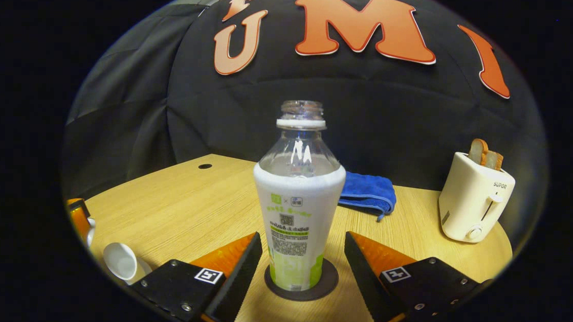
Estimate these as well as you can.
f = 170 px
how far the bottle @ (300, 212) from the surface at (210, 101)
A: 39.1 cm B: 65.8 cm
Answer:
B
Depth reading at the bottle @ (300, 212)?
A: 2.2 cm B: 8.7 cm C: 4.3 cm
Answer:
B
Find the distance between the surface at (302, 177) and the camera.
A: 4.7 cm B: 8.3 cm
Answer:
B
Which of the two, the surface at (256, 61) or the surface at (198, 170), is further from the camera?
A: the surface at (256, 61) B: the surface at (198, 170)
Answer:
B
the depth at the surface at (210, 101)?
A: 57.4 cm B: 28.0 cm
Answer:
A
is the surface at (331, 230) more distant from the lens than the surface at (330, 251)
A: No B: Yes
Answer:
B
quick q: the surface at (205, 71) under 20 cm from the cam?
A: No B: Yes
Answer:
A
